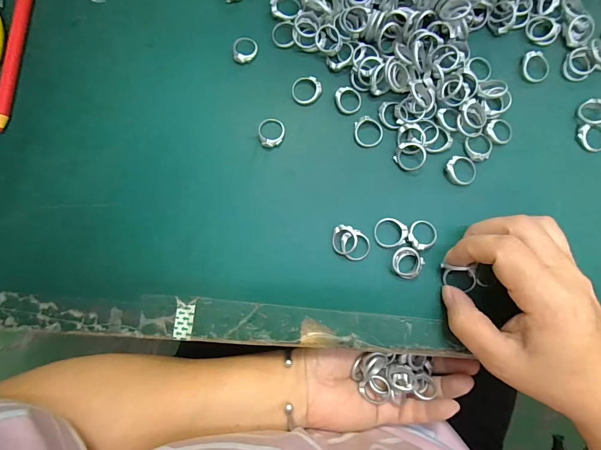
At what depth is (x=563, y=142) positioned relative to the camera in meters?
0.264

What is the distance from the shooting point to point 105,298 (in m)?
0.247

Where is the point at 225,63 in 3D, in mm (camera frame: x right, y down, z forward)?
(-57, -123, 269)

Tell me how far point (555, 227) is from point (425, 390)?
15.1cm

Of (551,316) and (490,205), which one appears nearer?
(551,316)

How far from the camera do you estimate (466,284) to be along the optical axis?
9.59 inches

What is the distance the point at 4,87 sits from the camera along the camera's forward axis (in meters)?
0.259

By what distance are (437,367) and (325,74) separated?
9.62 inches

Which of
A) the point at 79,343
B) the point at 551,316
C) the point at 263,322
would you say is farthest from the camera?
the point at 79,343

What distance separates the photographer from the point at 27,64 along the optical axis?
0.266 m

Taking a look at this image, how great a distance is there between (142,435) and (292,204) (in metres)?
0.174

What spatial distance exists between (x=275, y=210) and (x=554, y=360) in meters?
0.189

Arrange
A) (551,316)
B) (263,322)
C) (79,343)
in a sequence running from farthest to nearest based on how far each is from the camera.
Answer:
(79,343)
(263,322)
(551,316)

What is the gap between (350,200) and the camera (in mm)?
259

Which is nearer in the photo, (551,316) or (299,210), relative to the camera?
(551,316)

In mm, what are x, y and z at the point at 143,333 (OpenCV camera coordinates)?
(-109, 75, 246)

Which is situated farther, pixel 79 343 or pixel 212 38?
pixel 79 343

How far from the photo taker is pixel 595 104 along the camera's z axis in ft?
0.863

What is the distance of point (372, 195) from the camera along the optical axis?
25.9 cm

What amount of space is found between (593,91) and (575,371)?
0.208m

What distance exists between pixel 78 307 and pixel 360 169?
223 millimetres

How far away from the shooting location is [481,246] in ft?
0.687

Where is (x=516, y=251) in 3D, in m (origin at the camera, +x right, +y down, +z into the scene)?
(0.122, 0.015, 0.200)
